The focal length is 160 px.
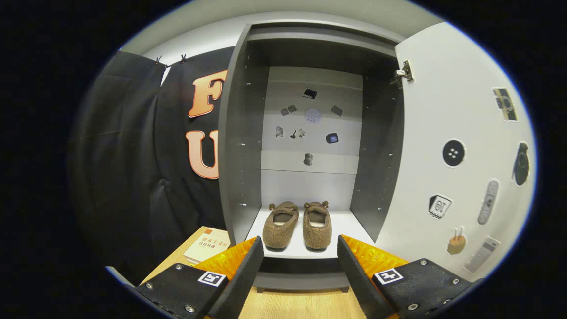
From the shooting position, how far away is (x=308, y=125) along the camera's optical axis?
55.3cm

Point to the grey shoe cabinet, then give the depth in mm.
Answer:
[240,150], 346 mm

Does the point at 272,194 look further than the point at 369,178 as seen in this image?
Yes

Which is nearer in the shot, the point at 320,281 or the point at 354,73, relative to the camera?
the point at 320,281

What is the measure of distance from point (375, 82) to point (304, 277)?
72.7cm

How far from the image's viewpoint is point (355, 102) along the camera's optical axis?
525mm

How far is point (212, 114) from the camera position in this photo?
77.1 cm

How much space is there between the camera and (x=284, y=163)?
0.576m

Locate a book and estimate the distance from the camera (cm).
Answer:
[208,244], 49.8 cm

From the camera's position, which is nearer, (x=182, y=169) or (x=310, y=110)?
(x=310, y=110)

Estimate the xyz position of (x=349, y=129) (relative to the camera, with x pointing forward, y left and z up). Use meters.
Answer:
(0.542, -0.232, 0.129)

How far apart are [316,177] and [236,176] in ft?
1.076

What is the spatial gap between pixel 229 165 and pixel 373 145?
0.395 metres

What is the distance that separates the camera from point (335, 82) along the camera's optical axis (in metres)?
0.514

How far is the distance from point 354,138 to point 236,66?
18.53 inches

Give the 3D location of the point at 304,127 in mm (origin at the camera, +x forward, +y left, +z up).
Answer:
(556, -72, 130)

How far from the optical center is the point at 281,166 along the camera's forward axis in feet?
1.896

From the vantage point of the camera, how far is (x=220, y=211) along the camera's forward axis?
2.636 ft

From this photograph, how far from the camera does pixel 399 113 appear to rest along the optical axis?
0.962 feet
